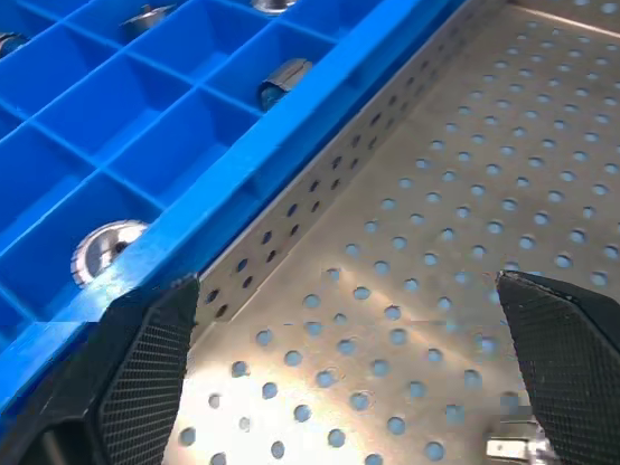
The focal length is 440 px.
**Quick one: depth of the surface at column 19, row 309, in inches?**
That's 6.2 inches.

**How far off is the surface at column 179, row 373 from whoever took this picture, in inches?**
It's roughly 3.4 inches from the lens.

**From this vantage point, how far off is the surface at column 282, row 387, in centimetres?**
The depth is 19.3 centimetres.

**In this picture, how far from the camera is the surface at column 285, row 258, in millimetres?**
That's 225 millimetres.

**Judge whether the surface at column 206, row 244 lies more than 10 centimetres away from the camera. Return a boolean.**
True

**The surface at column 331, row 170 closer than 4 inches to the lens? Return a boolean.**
False

